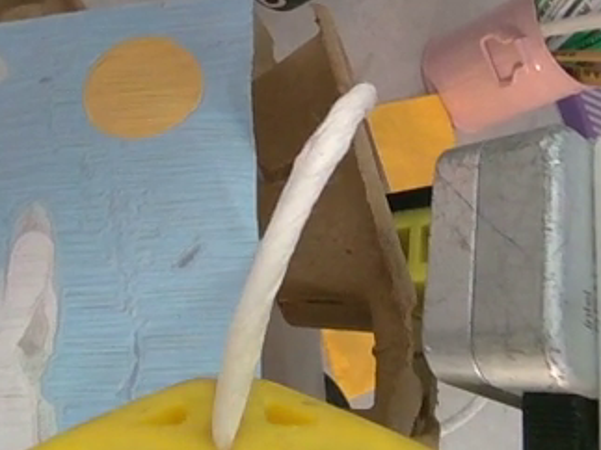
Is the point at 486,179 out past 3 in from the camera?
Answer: yes
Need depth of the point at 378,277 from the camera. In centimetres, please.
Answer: Roughly 18.7 cm.
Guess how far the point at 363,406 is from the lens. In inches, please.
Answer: Roughly 20.7 in.
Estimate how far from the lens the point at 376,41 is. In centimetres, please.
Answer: Approximately 61.8 cm.
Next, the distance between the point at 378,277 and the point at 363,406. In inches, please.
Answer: About 14.1 in apart.
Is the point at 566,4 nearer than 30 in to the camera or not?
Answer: yes
